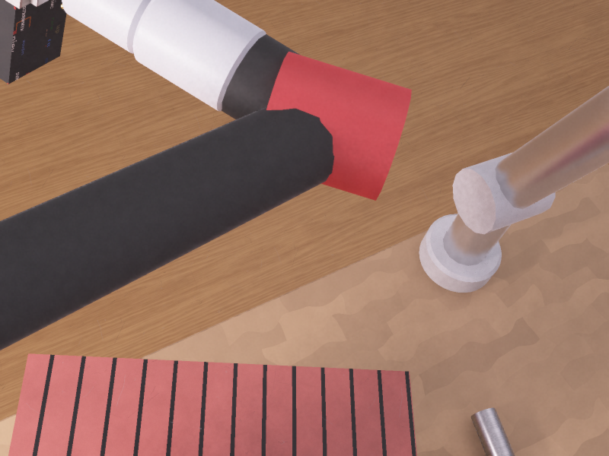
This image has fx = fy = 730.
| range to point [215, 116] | 175.2 cm |
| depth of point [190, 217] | 40.9 cm |
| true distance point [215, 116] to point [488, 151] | 68.6 cm |
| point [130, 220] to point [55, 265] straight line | 4.6 cm |
